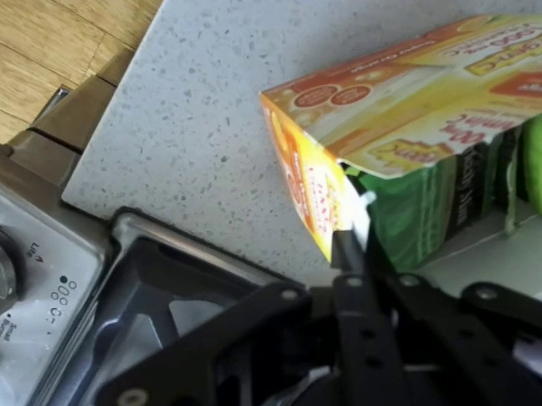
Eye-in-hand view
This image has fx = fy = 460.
Operator: Camera distance of the flat speckled-grey tabletop at (206, 103)? (in centimetres) Just the number.
Robot: 26.7
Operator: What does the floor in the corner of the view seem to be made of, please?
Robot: Light-coloured wood
Operator: Find the distance between the point at (110, 253) and the camera. (in centimetres) Just the number.
Robot: 26.1
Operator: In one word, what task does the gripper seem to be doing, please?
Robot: Unpacking
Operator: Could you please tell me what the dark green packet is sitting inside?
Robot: The dark green packet is inside the open orange and yellow box.
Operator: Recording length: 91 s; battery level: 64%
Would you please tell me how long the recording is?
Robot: 91 seconds
